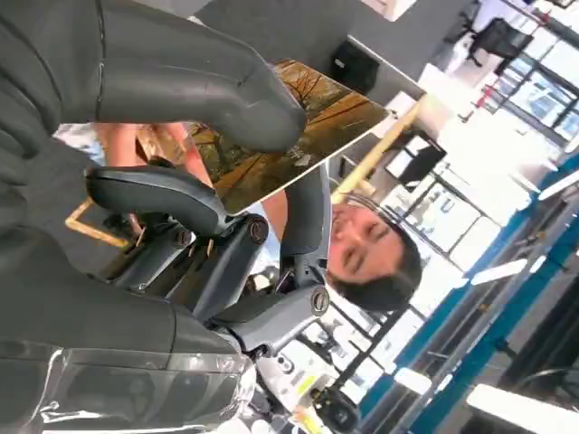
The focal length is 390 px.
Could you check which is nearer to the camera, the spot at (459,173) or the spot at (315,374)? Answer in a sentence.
For the spot at (459,173) versus the spot at (315,374), closer to the camera is the spot at (315,374).
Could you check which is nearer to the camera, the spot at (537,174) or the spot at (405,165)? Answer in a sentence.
For the spot at (537,174) versus the spot at (405,165), closer to the camera is the spot at (405,165).
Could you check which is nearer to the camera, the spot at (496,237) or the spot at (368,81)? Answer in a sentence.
For the spot at (496,237) versus the spot at (368,81), closer to the camera is the spot at (368,81).
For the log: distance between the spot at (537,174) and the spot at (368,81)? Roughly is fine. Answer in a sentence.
The actual distance between the spot at (537,174) and the spot at (368,81) is close to 3.0 m.
